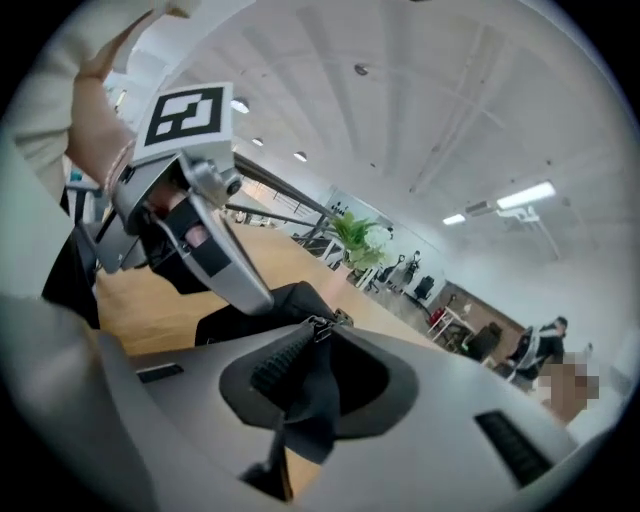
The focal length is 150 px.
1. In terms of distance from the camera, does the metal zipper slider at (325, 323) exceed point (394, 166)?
no
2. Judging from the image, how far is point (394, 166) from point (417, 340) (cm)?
Approximately 519.6 cm.
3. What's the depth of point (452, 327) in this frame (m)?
It's about 2.544 m away.
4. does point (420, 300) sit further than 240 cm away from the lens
yes
